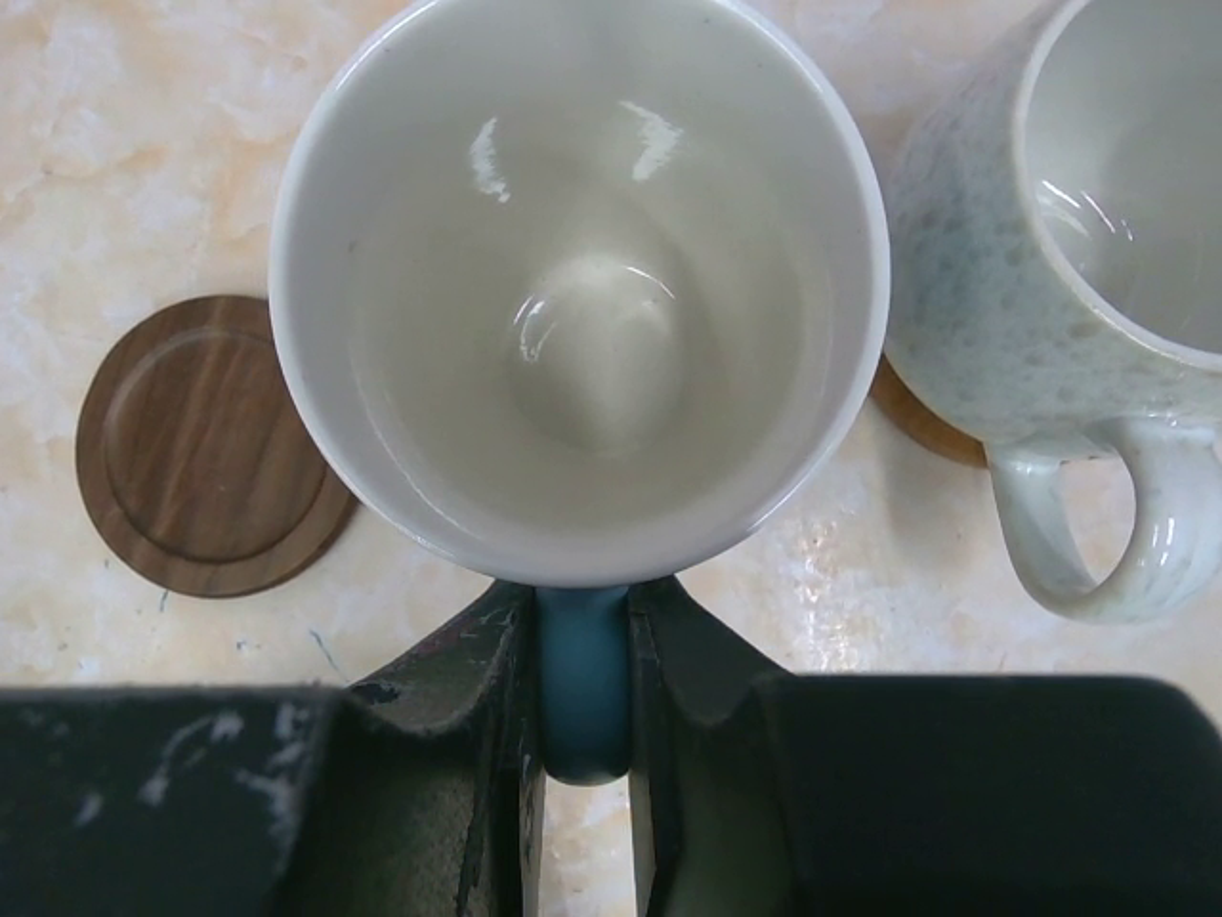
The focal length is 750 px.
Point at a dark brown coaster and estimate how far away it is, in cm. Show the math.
Location: (210, 491)
Opposite edges: (139, 324), (258, 589)
Apparent span = √((258 - 139)² + (589 - 324)²) = 290 px
Actual span ≈ 8.9 cm
Distance = focal length × actual span / apparent span = 750 × 8.9 / 290 = 23.0 cm
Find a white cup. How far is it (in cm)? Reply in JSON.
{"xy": [579, 234], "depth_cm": 14.0}
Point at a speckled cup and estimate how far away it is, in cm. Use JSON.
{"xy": [1051, 268], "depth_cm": 12.3}
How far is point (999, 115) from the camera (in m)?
0.13
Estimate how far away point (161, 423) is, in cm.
22.2
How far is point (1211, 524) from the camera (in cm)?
12.8
